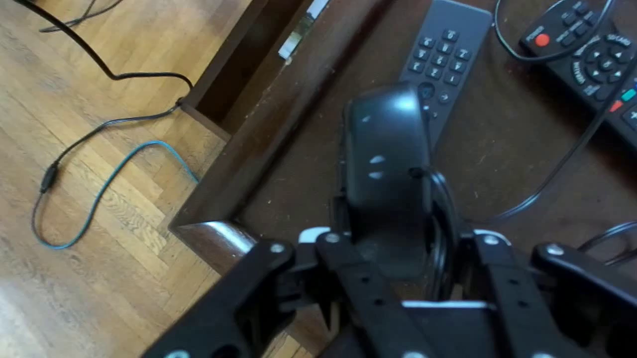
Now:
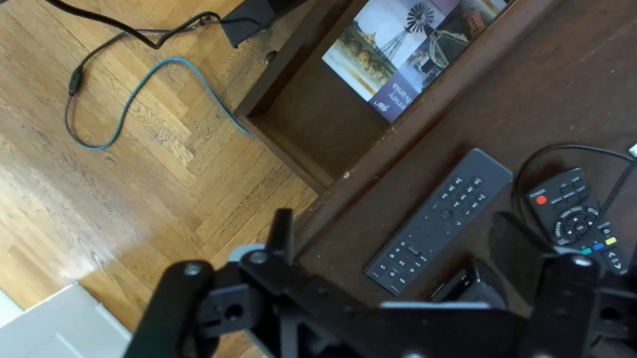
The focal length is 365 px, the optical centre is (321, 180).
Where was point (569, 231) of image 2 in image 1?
[595, 72]
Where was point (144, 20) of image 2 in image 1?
[124, 110]
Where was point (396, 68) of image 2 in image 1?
hidden
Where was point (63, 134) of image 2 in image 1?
[28, 235]
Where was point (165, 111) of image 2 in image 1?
[138, 196]
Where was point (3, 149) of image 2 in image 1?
out of view
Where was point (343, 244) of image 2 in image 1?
[299, 180]
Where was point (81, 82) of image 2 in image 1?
[55, 179]
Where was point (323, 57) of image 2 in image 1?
[279, 52]
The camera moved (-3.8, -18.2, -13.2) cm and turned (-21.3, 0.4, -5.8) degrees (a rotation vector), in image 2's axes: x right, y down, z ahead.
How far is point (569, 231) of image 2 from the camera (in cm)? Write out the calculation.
Match in image 1: (595, 72)
Lens distortion: small
Corrected for the turn = (595, 72) rotated by (21.3, -0.4, 5.8) degrees = (662, -64)
Parallax in y = -64 - 231 = -295 px
Pixels from centre = -64 - 180 = -244 px
Depth = (focal length * move down - pixels from centre * move ahead) / parallax = (365 * (-18.2) - (-244) * (-13.2)) / (-295) = (-6643 - 3220.8) / (-295) = -9863.8 / (-295) = 33.4 cm
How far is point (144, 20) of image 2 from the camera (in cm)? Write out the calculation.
Match in image 1: (124, 110)
Lens distortion: small
Corrected for the turn = (124, 110) rotated by (21.3, -0.4, 5.8) degrees = (103, -75)
Parallax in y = -75 - 20 = -95 px
Pixels from centre = -75 - 180 = -255 px
Depth = (focal length * move down - pixels from centre * move ahead) / parallax = (365 * (-18.2) - (-255) * (-13.2)) / (-95) = (-6643 - 3366) / (-95) = -10009 / (-95) = 105.4 cm
